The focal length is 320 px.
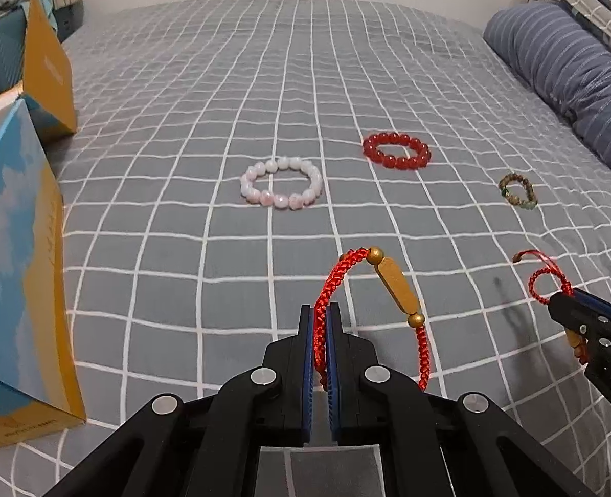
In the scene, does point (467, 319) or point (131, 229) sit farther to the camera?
point (131, 229)

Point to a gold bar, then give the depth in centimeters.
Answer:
(397,286), 13.2 centimeters

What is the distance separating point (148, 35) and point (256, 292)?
85.2cm

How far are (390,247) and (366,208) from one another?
0.146 ft

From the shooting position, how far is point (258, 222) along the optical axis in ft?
0.794

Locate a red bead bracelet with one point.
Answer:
[397, 151]

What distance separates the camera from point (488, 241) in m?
0.244

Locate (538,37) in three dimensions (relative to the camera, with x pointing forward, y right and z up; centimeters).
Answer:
(51.3, 61.2, 55.6)

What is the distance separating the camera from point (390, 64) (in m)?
0.562

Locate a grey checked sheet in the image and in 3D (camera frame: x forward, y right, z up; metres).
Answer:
[269,84], at (0.438, -0.058, 0.253)

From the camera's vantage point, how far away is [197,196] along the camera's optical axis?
0.257m

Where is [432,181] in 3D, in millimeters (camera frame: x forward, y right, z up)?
(297, 129, 68)

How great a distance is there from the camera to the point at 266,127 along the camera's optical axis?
0.343 meters

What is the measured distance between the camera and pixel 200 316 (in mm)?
190

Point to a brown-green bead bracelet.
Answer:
[517, 191]

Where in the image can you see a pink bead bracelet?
(281, 184)

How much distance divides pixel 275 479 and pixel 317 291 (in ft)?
0.396

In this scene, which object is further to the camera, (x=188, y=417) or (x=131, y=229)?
(x=131, y=229)

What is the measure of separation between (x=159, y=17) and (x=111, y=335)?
0.969m

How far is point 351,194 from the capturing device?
270mm

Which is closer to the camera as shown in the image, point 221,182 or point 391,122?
point 221,182

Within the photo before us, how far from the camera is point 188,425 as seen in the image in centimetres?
6.3
